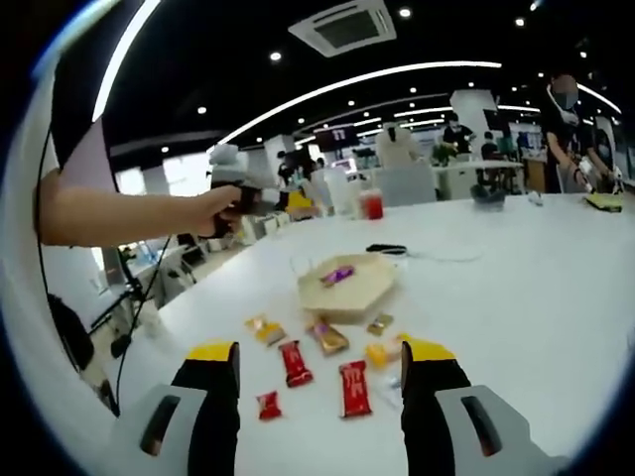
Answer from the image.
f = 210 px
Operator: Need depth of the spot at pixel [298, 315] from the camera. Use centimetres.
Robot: Around 39.1 cm.
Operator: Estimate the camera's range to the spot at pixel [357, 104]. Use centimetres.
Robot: Its depth is about 452.2 cm.
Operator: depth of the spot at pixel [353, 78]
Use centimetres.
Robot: Roughly 279.1 cm from the viewpoint.
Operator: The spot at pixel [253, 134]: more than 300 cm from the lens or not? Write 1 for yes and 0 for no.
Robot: 1
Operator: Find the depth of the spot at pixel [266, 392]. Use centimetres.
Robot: 23.2 cm.
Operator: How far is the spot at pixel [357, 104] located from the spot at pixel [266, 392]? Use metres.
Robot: Roughly 5.881 m in a straight line.
